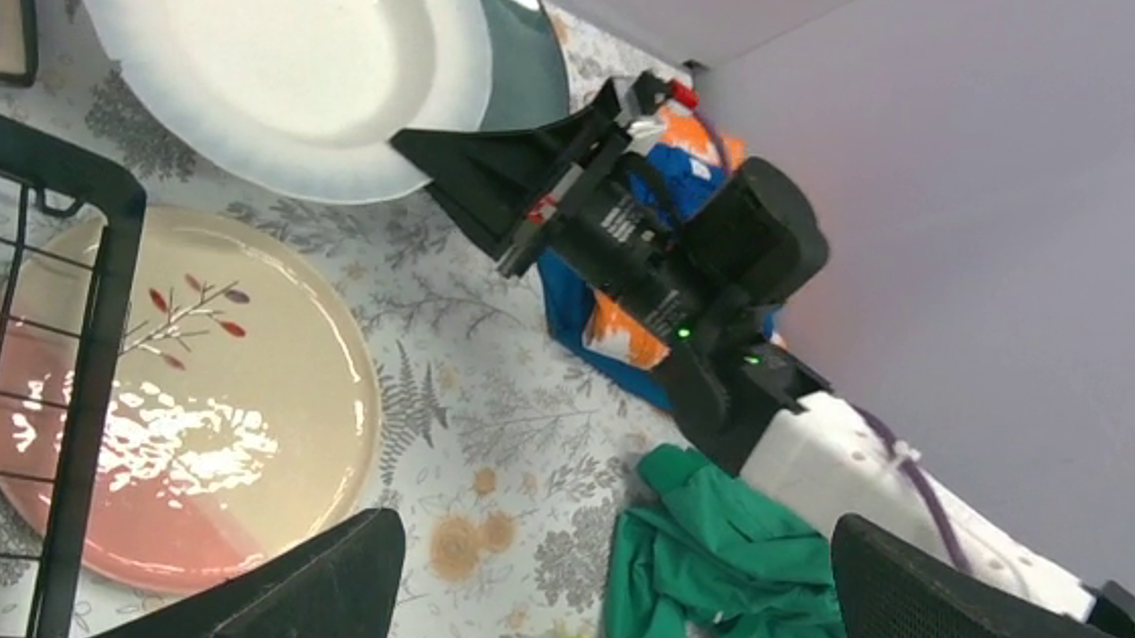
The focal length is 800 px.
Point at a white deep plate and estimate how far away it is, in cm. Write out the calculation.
Position in the image: (284, 55)
Edges: (122, 70), (489, 70)
Span in pixels = 489 - 122 = 367 px
Physical span ≈ 18.8 cm
Distance = focal length * physical span / span in pixels = 800 * 18.8 / 367 = 41.0 cm
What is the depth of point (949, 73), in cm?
74.4
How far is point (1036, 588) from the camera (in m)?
0.382
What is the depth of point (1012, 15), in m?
0.707
